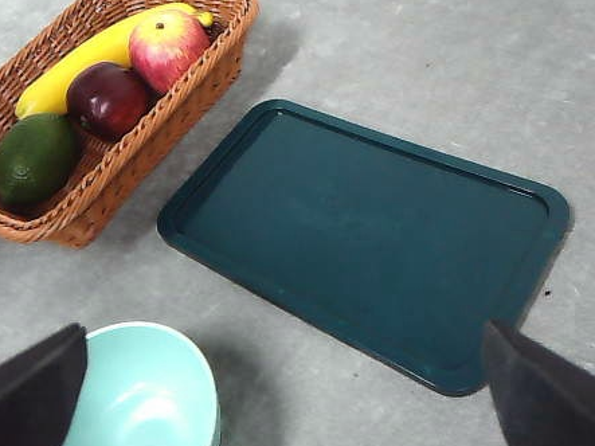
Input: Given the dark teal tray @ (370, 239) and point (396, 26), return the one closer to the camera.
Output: The dark teal tray @ (370, 239).
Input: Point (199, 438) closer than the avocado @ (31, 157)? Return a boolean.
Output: True
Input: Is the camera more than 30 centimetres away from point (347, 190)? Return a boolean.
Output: True
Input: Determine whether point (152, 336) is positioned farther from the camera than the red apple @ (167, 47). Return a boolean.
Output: False
